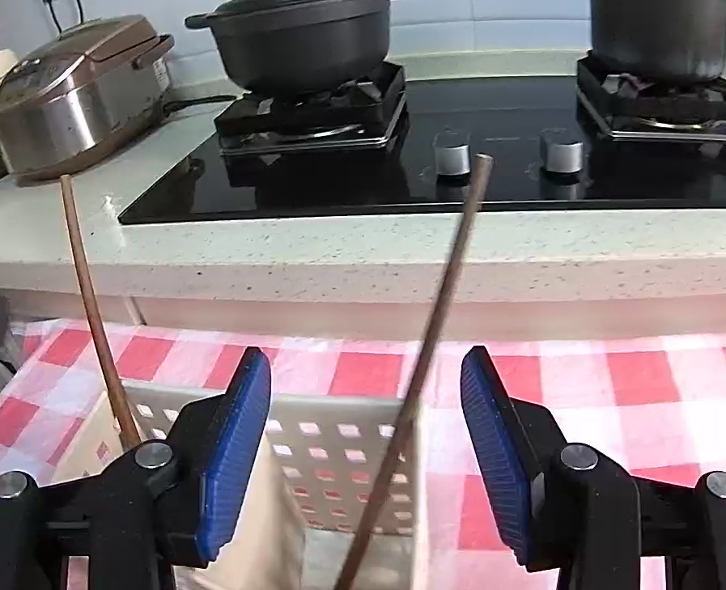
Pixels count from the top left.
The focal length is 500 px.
### The red-and-white checked tablecloth at (725, 434) — depth? In inches, please. Digits only.
11.3

### Camera-to-point (60, 100) range? In inches, please. Digits only.
23.2

### If I'm looking through this camera, how far away is point (433, 87)? In inches, please. Digits only.
28.4

### Quick one: point (507, 345) nearer the lens than point (394, 452)? True or false?
False.

### which one is more distant point (196, 269) or point (5, 171)
point (5, 171)

### Estimate the camera's range to point (366, 129). In inches, please. Digits only.
21.4

### What's the 3D distance the red-and-white checked tablecloth at (725, 434) to point (196, 269)? In inches, please. Digits only.
17.4

